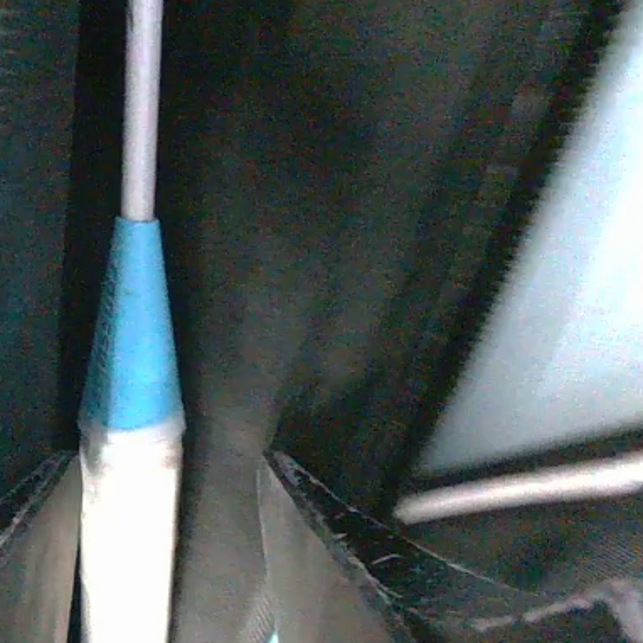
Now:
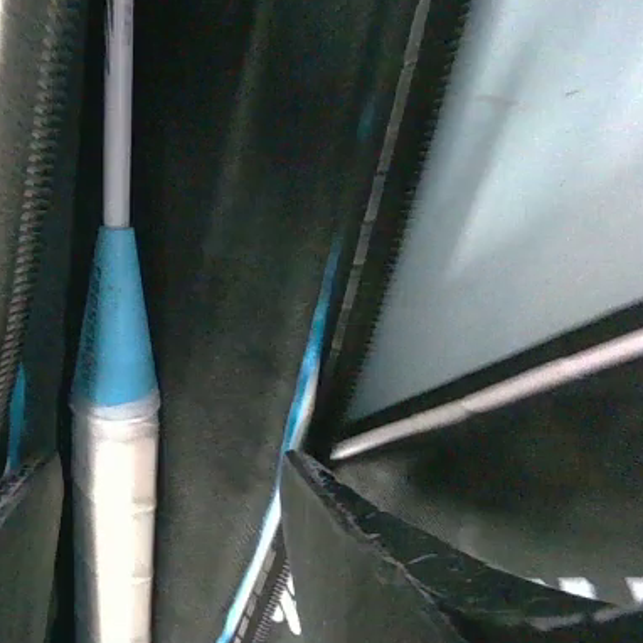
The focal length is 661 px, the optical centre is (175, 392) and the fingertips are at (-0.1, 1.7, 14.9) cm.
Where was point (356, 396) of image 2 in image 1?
[432, 444]
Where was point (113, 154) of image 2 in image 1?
[136, 139]
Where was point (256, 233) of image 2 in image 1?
[319, 241]
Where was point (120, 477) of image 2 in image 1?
[131, 512]
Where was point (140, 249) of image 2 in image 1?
[166, 246]
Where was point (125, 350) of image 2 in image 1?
[144, 366]
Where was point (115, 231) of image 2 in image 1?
[135, 224]
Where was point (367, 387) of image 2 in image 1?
[448, 435]
